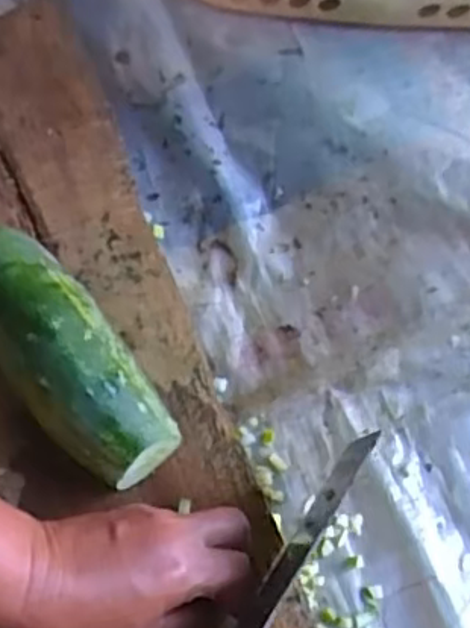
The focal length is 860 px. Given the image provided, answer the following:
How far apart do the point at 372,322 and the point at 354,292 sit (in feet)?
0.08

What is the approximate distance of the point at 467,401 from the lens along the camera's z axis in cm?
55.0

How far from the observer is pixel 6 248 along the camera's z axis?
0.49m

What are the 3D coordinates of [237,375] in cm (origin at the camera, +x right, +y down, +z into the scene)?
(0.1, 4.0, 54.8)

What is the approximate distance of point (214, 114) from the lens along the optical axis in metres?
0.61

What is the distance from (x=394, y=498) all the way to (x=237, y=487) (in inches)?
3.93

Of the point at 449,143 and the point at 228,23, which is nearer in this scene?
the point at 449,143

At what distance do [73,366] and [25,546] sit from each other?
0.338 feet

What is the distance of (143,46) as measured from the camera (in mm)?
615

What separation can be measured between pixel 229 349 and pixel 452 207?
0.17 metres

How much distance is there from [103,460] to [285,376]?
134 mm

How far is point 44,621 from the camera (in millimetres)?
394

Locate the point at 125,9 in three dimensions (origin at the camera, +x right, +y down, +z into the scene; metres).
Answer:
(-0.076, -0.207, 0.608)

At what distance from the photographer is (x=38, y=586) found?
1.297 ft

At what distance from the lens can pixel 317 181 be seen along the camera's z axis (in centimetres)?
58.2

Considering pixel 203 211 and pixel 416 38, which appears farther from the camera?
pixel 416 38

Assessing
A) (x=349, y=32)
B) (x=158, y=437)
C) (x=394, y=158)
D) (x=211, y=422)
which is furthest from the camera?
(x=349, y=32)

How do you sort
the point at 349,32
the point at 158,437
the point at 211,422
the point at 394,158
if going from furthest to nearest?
the point at 349,32 > the point at 394,158 > the point at 211,422 > the point at 158,437

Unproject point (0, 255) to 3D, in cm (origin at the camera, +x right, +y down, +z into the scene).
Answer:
(-13.3, -3.3, 48.9)

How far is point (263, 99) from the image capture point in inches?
24.20

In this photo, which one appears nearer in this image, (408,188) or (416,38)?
(408,188)

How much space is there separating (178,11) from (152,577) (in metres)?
0.42

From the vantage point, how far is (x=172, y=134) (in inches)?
23.57
